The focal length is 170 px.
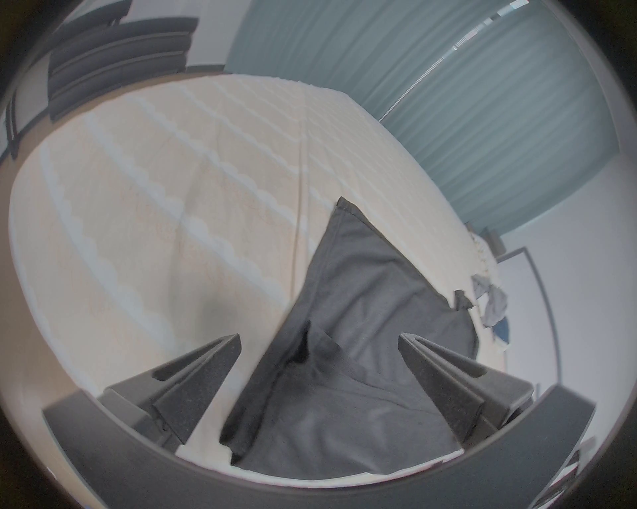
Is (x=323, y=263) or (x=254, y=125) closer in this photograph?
(x=323, y=263)

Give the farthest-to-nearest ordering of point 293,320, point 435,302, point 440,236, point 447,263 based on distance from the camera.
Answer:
point 440,236 > point 447,263 > point 435,302 > point 293,320

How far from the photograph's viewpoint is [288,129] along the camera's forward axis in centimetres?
27.2

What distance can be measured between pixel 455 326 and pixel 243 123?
0.575 meters

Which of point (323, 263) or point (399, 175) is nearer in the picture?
point (323, 263)

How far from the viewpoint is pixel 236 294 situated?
124mm

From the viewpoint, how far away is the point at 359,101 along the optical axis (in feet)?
3.450

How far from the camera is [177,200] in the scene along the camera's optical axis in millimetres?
122

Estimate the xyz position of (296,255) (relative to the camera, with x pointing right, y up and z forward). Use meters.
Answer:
(-0.020, -0.001, 0.168)

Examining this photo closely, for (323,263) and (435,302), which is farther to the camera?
(435,302)

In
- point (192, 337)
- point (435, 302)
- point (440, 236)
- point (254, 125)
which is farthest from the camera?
point (440, 236)

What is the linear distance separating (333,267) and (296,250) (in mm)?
45

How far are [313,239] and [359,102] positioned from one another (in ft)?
4.941

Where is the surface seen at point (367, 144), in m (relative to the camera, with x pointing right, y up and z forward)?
(0.162, 0.352, 0.480)

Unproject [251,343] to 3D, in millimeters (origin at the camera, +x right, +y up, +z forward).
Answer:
(-49, -66, 115)

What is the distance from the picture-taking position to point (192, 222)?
124 millimetres

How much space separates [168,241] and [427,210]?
671 millimetres

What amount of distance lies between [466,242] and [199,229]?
1.265 meters

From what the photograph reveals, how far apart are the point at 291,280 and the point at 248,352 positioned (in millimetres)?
71

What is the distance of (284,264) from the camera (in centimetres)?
15.8

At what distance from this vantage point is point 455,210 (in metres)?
1.393

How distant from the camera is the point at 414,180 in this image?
0.624m

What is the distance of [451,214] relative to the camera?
886 millimetres
